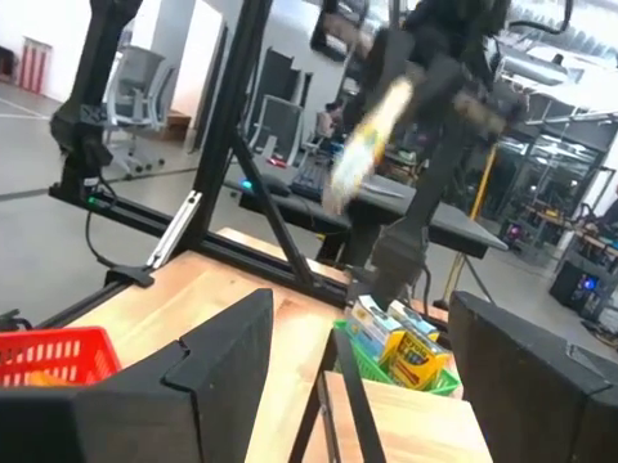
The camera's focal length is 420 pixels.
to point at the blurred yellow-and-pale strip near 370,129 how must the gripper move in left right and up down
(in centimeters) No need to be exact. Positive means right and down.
(2, -2)
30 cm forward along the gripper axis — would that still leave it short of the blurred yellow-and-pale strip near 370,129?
Nope.
